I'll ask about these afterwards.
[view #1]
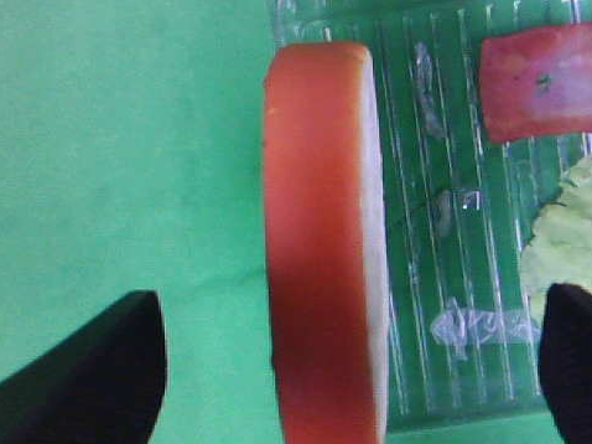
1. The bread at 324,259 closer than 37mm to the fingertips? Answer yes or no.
yes
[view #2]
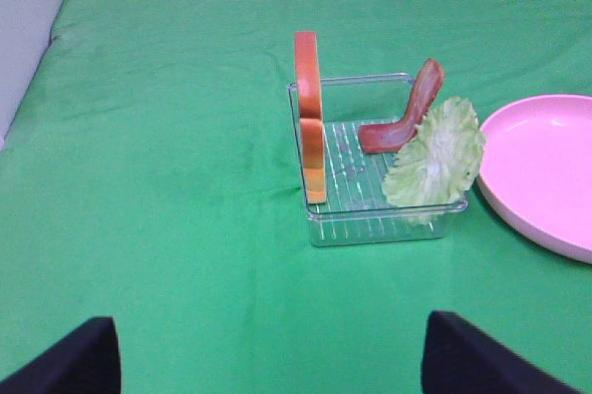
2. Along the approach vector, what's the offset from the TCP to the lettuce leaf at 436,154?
343mm
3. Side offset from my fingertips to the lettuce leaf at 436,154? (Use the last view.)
159mm to the right
